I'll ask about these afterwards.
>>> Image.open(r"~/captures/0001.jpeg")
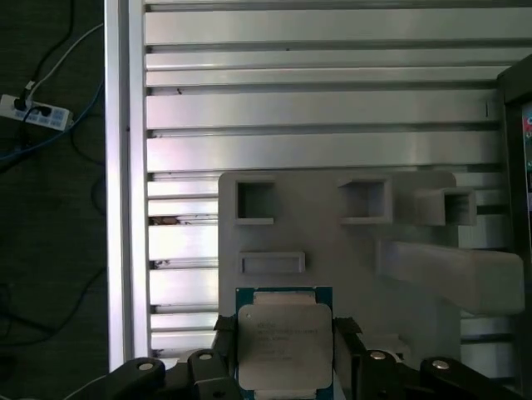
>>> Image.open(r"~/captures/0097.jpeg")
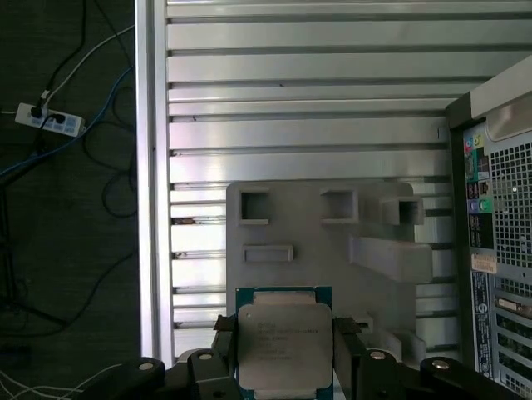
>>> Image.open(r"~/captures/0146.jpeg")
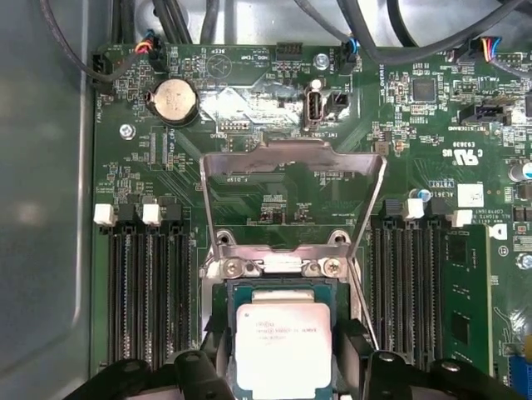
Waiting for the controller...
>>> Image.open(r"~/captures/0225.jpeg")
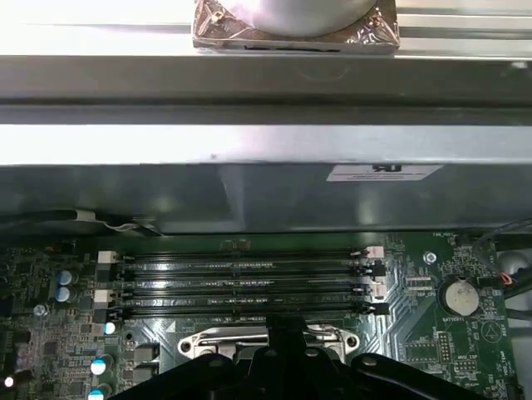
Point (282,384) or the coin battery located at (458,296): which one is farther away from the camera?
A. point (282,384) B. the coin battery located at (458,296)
B. the coin battery located at (458,296)
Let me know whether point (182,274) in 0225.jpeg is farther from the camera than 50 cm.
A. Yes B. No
B. No
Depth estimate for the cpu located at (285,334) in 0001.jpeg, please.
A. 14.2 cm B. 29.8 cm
A. 14.2 cm
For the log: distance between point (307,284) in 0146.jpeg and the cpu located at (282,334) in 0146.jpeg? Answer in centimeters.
2.4 cm
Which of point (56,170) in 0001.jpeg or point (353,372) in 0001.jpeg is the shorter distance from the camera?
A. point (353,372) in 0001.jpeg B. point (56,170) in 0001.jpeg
A. point (353,372) in 0001.jpeg
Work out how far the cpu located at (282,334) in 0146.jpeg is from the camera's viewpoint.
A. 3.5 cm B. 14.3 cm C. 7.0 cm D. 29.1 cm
B. 14.3 cm
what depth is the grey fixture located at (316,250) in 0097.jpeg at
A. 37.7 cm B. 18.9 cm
A. 37.7 cm
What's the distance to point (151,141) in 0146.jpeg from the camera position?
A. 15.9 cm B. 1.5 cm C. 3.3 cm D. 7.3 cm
A. 15.9 cm
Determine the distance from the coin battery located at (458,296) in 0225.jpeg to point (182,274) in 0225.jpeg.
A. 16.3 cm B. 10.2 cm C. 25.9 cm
A. 16.3 cm
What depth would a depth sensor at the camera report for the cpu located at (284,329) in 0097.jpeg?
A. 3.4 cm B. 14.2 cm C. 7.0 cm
B. 14.2 cm
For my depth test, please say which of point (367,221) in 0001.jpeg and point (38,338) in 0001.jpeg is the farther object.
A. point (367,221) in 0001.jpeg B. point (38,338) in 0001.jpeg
B. point (38,338) in 0001.jpeg
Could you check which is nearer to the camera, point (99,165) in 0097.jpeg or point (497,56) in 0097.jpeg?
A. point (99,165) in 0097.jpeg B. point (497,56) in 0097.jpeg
B. point (497,56) in 0097.jpeg
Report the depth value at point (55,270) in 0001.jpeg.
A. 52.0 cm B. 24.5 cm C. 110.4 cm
C. 110.4 cm
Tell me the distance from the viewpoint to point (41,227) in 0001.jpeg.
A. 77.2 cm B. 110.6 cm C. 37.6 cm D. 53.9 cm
B. 110.6 cm
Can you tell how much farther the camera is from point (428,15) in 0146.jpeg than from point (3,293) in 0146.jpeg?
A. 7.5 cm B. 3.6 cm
A. 7.5 cm
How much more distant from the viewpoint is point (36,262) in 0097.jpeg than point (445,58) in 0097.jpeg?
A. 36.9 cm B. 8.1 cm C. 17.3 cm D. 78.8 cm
D. 78.8 cm
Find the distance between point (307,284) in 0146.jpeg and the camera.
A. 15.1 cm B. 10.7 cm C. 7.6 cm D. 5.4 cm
A. 15.1 cm
